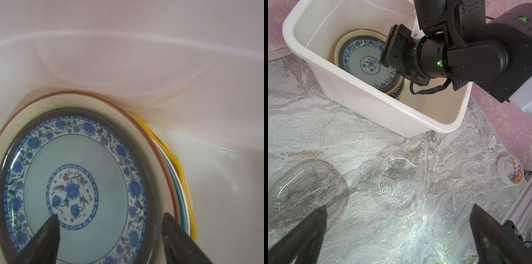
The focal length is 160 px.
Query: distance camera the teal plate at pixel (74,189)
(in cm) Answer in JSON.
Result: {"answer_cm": 14.2}
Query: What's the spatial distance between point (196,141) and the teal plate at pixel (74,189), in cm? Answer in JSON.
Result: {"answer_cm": 12.9}
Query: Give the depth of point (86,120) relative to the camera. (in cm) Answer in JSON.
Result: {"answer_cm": 13.3}
